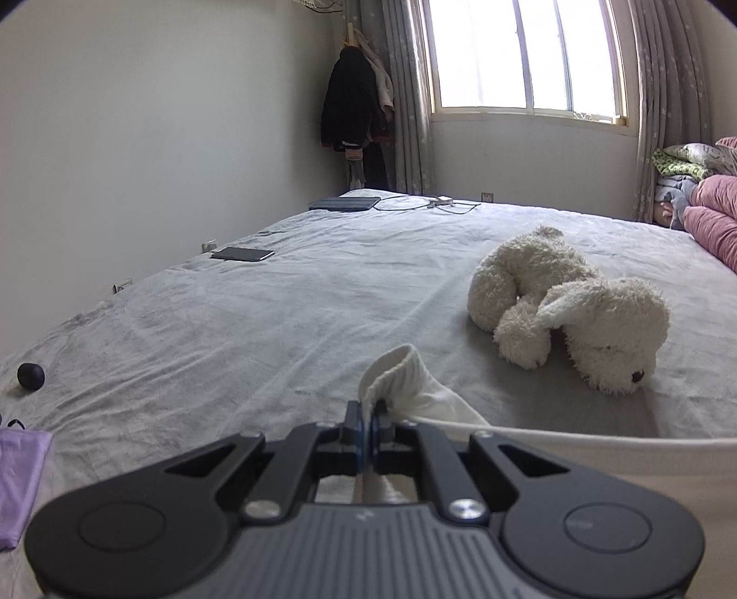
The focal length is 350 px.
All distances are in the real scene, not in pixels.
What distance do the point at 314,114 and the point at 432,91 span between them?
2.795ft

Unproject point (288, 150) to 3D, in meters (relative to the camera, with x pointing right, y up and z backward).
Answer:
(-0.484, 0.924, -1.981)

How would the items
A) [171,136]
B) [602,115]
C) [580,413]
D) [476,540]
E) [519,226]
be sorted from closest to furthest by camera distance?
[476,540]
[580,413]
[519,226]
[171,136]
[602,115]

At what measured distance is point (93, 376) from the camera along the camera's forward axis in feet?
1.247

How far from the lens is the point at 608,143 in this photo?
1.687m

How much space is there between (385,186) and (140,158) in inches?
65.96

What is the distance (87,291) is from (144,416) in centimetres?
119.5

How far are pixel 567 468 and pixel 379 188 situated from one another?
2.524 m

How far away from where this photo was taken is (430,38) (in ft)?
6.502

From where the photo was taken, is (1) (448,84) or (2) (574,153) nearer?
(2) (574,153)

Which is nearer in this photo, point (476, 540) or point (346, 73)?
point (476, 540)

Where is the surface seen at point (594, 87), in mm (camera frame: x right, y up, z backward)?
(1549, 1502, -1690)

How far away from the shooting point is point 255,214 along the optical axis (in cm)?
185.3

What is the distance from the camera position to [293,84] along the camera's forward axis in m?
1.869

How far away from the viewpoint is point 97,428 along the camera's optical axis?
11.39 inches

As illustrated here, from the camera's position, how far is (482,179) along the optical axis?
222.1 centimetres

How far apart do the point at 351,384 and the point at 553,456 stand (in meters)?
0.283

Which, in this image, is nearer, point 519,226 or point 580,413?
point 580,413

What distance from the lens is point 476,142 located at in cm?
213.9

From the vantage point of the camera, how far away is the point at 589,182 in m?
1.843

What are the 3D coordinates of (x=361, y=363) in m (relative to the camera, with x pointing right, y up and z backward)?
(-0.007, -0.070, -0.379)

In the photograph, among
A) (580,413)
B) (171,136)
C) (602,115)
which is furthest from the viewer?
(602,115)

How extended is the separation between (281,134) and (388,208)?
109.4cm
